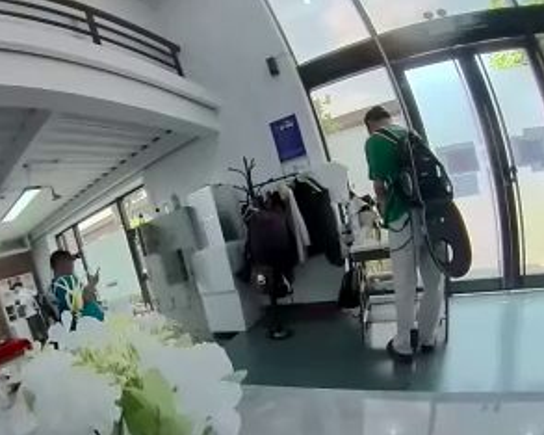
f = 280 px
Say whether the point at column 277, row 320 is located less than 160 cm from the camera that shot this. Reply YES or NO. NO
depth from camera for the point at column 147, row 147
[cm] 375 cm
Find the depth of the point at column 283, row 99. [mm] 3261 mm
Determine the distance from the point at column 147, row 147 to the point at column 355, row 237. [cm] 284 cm
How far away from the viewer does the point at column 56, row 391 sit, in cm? 9 cm
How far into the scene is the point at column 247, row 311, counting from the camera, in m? 2.99 m
